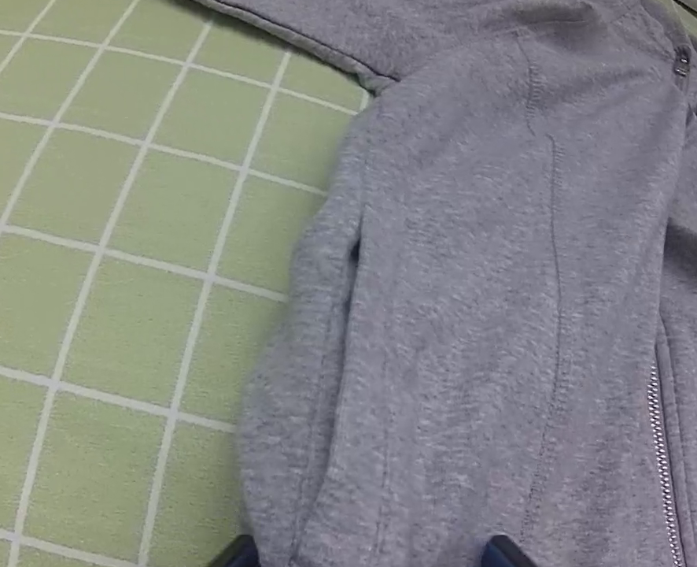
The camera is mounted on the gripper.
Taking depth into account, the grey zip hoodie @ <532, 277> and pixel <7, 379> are 17.0cm apart.
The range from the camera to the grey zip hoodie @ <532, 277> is 19.0cm.
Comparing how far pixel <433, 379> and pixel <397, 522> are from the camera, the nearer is pixel <397, 522>.
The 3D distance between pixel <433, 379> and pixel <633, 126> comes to 21.1cm.
